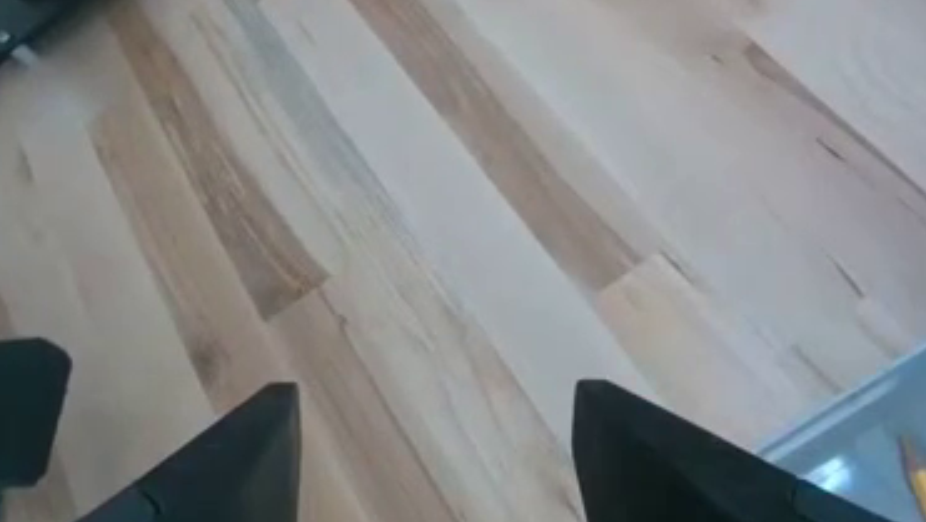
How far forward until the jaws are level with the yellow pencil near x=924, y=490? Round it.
14 cm
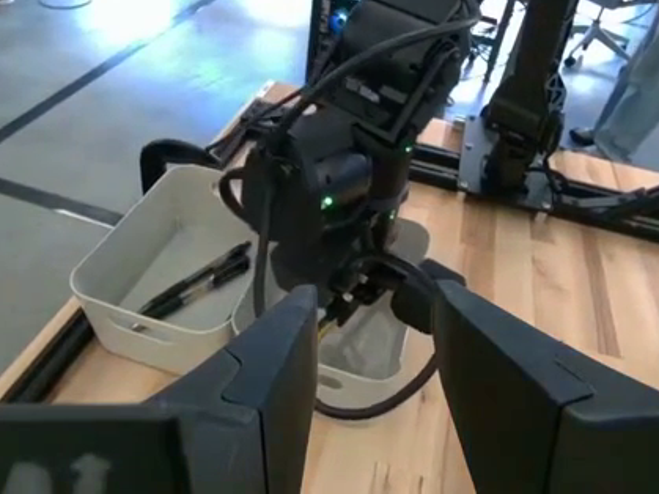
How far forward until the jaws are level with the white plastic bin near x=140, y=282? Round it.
36 cm
